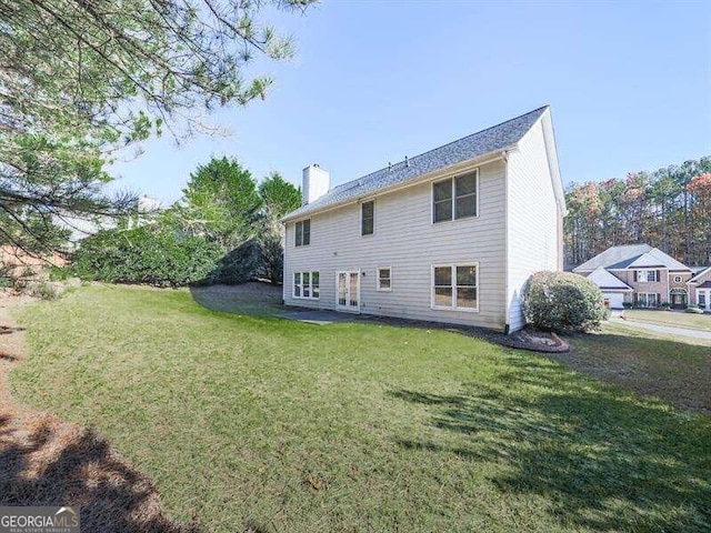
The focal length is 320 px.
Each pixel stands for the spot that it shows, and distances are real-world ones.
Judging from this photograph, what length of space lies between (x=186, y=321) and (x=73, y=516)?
282 inches

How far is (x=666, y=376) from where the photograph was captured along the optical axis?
595 centimetres

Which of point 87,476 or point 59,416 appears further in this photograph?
point 59,416

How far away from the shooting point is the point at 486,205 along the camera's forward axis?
9.65 metres

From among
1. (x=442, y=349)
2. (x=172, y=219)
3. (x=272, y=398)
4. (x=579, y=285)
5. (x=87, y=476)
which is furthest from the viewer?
(x=579, y=285)

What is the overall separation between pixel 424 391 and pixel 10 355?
22.4 feet

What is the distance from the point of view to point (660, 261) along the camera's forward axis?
33.4 metres

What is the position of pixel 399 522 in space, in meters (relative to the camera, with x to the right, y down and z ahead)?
(0.31, 1.79, 2.22)

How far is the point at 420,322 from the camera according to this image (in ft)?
35.6

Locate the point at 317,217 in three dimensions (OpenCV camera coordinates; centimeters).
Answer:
(-191, -247, 1584)

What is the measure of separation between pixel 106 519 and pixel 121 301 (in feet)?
34.4

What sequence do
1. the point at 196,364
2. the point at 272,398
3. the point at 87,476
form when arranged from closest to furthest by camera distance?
the point at 87,476 → the point at 272,398 → the point at 196,364

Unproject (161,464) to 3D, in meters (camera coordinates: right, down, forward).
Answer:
(-1.73, 1.77, 2.82)

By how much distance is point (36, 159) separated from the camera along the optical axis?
9.58ft

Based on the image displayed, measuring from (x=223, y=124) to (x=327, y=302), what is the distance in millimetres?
11646

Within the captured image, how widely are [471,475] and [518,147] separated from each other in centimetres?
903

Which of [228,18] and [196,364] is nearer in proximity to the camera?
[228,18]

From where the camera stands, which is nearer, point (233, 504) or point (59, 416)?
point (233, 504)

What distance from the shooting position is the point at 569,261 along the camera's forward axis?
5400cm

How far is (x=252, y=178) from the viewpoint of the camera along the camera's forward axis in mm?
24297

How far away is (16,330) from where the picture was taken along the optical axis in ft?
21.4

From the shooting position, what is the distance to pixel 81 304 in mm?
9289

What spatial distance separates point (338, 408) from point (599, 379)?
4.84 metres
